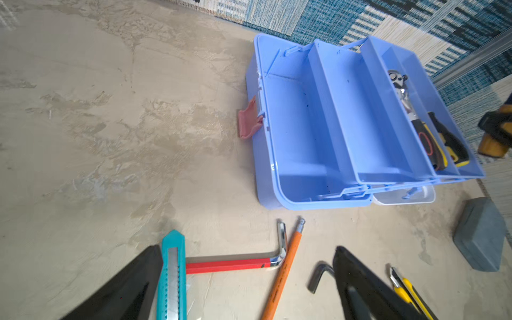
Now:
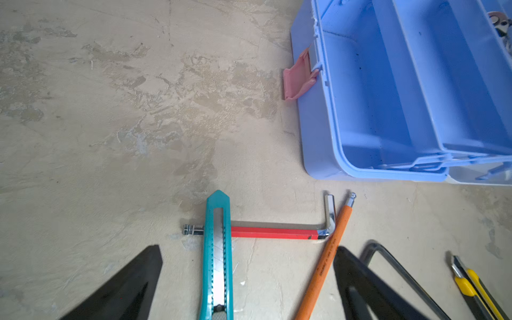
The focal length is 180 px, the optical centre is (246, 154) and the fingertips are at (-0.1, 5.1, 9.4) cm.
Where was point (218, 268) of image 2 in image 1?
[172, 308]
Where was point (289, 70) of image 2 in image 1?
[243, 112]
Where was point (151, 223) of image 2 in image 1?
[105, 269]
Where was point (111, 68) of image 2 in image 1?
[70, 116]
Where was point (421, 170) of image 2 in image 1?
[350, 197]
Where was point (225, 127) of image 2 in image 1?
[184, 167]
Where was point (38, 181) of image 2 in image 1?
out of view
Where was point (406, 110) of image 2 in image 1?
[334, 147]
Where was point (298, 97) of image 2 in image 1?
[251, 136]
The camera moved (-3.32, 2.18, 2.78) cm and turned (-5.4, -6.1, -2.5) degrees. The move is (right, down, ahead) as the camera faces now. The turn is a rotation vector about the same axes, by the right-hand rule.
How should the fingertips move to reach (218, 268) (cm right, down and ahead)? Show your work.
In image 1: (172, 308)
Lens distortion: small
Without the rotation = (172, 308) rotated by (5.4, 6.1, 2.5) degrees = (192, 273)
Disparity in x = 192 - 218 = -26 px
Pixels from centre = 192 - 246 = -54 px
Depth = (focal length * move right - pixels from centre * move ahead) / disparity = (180 * (-3.32) - (-54) * 2.78) / (-26) = (-597.6 - (-150.12)) / (-26) = -447.48 / (-26) = 17.2 cm
Right of the camera ~ -2.7 cm
Down from the camera ~ 10.2 cm
Offset = (right, down, depth) - fingertips = (-2.7, 10.2, 17.2) - (-0.1, 5.1, 9.4) = (-2.6, 5.1, 7.8) cm
Between the fingers? no
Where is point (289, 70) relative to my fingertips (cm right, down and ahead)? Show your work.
In image 1: (243, 112)
Lens distortion: small
Without the rotation = (243, 112) rotated by (5.4, 6.1, 2.5) degrees = (265, 94)
Disparity in x = 265 - 289 = -24 px
Pixels from centre = 265 - 246 = 19 px
Depth = (focal length * move right - pixels from centre * move ahead) / disparity = (180 * (-3.32) - 19 * 2.78) / (-24) = (-597.6 - 52.82) / (-24) = -650.42 / (-24) = 27.1 cm
Right of the camera ~ 6.6 cm
Down from the camera ~ -11.9 cm
Offset = (right, down, depth) - fingertips = (6.6, -11.9, 27.1) - (-0.1, 5.1, 9.4) = (6.7, -17.0, 17.7) cm
Between the fingers? no
